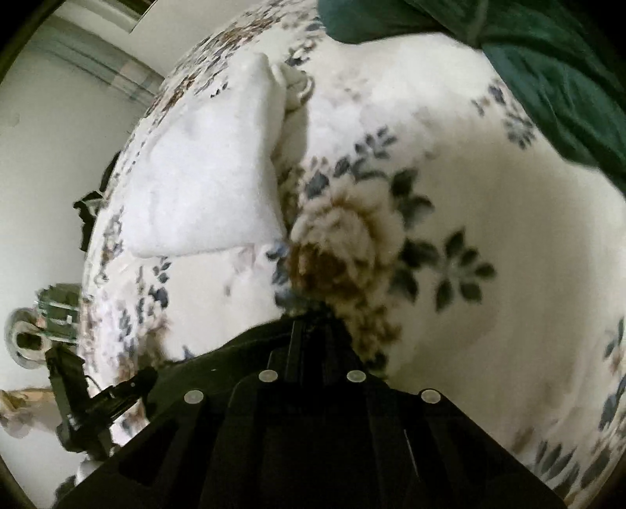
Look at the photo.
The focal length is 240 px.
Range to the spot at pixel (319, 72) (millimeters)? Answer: It's 230 millimeters away.
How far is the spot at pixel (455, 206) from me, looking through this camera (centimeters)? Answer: Somewhere near 14.6 centimeters.
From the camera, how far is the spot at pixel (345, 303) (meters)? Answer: The depth is 0.171 meters.
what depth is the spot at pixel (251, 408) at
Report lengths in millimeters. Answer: The spot at pixel (251, 408) sits about 64 millimeters away.
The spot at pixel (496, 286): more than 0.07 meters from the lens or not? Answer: yep
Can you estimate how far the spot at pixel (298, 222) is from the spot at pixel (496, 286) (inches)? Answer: 6.5 inches
